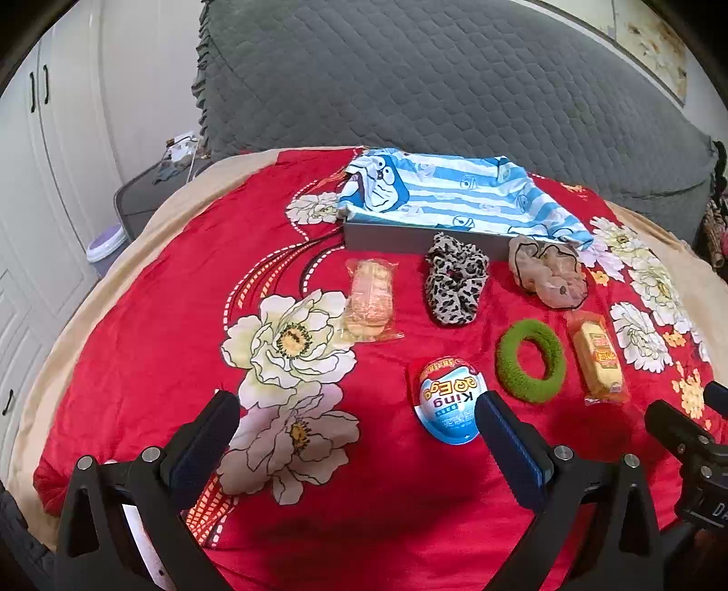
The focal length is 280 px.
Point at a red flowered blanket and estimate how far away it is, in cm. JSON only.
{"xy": [150, 318], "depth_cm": 21.3}
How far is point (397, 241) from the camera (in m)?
0.282
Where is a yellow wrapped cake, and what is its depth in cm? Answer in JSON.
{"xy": [599, 362], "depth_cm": 17.9}
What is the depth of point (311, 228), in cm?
30.0
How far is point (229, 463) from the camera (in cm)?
15.1
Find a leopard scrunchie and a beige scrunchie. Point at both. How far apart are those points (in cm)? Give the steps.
Leopard scrunchie: at (455, 277), depth ≈ 23.5 cm
Beige scrunchie: at (548, 273), depth ≈ 23.9 cm
Gap in the image plane ≈ 10.9 cm
Depth gap = 23.9 − 23.5 = 0.4 cm
Total distance = √(gap in the image plane² + depth gap²) = √(10.9² + 0.4²) = 10.9 cm
